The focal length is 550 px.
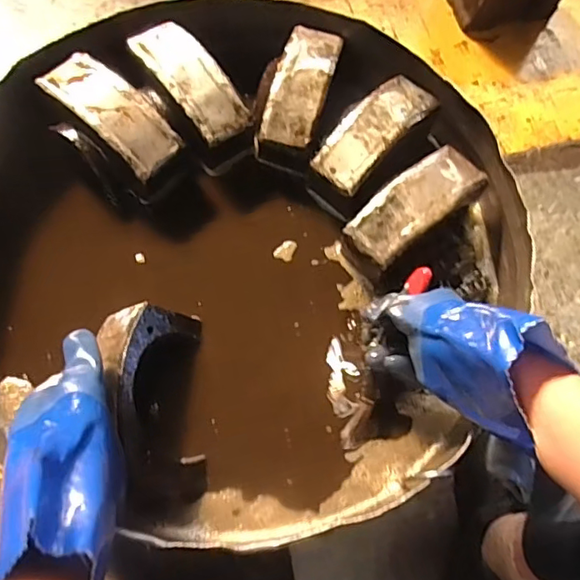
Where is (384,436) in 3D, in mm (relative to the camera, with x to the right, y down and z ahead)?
(96, 148, 558)

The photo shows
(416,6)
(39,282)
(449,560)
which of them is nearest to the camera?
(39,282)

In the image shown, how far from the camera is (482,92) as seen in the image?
118.4 centimetres

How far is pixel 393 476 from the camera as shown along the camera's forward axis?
1.783 feet

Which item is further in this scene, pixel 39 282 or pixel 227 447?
pixel 39 282

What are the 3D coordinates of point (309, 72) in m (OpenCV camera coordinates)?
(0.022, -0.243, 0.615)

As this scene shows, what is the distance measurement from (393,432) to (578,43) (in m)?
1.161

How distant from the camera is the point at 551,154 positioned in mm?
1109

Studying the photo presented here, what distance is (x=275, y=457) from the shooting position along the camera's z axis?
21.05 inches

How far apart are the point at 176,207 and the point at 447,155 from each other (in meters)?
0.306

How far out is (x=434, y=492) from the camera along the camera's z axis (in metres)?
0.836

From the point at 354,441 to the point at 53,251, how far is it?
37.9cm

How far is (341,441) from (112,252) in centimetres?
31.6

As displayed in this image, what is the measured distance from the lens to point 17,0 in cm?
119.5

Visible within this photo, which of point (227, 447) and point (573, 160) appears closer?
point (227, 447)

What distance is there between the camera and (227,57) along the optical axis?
67.9 cm

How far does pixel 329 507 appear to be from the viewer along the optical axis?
20.65 inches

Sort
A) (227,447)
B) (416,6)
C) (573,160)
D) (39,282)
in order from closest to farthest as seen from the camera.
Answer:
(227,447) < (39,282) < (573,160) < (416,6)

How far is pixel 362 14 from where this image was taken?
1257 mm

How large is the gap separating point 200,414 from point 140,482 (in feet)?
0.297

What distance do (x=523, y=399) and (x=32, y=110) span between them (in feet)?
1.846

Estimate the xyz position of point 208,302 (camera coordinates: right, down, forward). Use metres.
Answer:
(-0.086, 0.014, 0.585)

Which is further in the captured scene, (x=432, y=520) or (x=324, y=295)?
(x=432, y=520)
